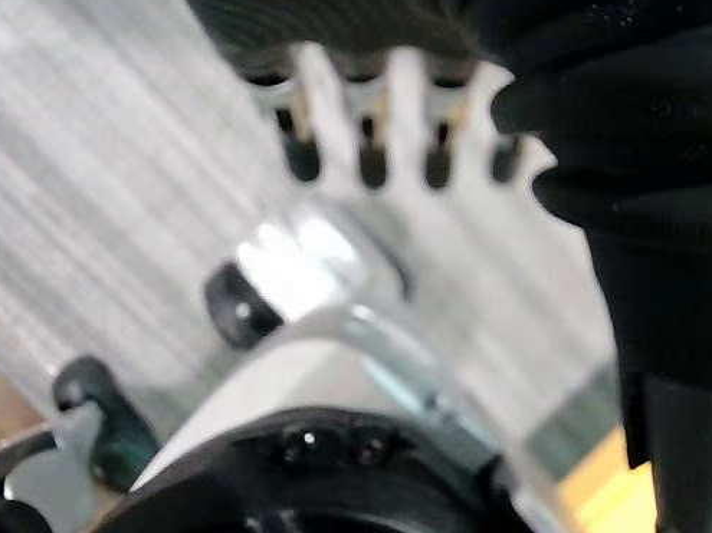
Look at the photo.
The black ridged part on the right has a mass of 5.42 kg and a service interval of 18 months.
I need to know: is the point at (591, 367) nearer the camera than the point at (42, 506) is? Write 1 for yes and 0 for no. 0
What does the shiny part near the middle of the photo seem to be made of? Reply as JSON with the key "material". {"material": "metal"}
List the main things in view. In view are a black ridged part, a shiny silver piece, a curved white and black part, dark rounded knobs, a grey streaky surface and a yellow-orange patch.
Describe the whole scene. This is a blurry close-up of machine-like equipment, with black ridged and rounded parts around a shiny silver piece. Behind it is a grey, streaky surface. A bright yellow-orange patch shows at the lower right.
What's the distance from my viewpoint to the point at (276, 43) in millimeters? 143
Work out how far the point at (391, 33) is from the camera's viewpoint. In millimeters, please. 140
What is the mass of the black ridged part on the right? Its mass is 5.42 kg.
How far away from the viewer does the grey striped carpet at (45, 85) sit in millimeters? 552
